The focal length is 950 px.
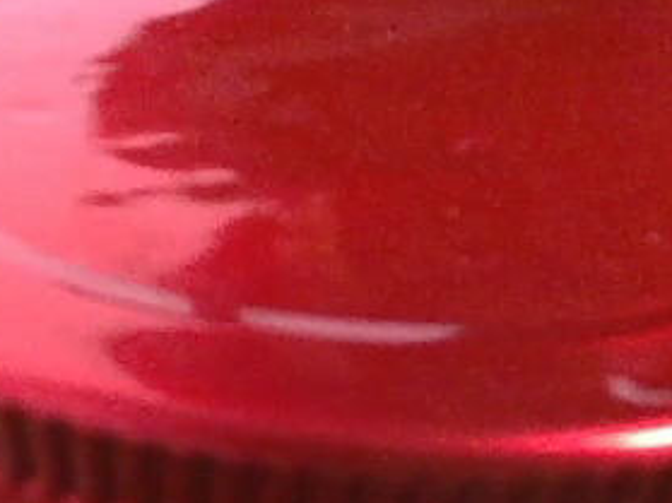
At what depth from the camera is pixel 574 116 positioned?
0.06m

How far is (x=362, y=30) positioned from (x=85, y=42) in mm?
20

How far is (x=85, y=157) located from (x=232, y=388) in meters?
0.02

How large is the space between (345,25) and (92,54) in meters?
0.02

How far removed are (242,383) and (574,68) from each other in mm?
39

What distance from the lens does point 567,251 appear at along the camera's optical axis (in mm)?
50

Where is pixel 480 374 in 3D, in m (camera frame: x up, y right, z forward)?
(-0.005, 0.006, 0.042)

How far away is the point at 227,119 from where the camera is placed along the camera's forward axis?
2.30 inches

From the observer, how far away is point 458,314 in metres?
0.04

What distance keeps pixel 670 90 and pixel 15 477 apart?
0.160 feet

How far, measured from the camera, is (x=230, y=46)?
0.219 feet

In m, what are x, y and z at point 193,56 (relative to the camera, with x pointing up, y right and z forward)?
(0.013, -0.010, 0.065)

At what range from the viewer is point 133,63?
2.50 inches

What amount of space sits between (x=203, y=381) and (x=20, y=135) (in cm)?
2.3

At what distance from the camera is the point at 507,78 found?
66 mm

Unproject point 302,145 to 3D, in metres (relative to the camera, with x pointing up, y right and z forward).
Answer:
(0.006, -0.002, 0.057)

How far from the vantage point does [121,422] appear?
0.04m

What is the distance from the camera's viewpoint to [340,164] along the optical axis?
0.06 m
